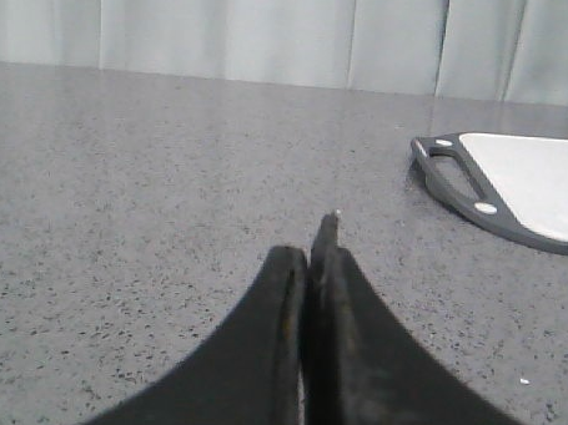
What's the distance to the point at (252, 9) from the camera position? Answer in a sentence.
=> It's about 0.737 m away.
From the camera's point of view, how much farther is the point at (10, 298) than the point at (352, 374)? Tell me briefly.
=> 0.230 m.
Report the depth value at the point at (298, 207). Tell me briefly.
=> Somewhere near 0.425 m.
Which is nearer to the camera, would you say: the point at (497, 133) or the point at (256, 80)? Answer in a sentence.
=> The point at (497, 133) is in front.
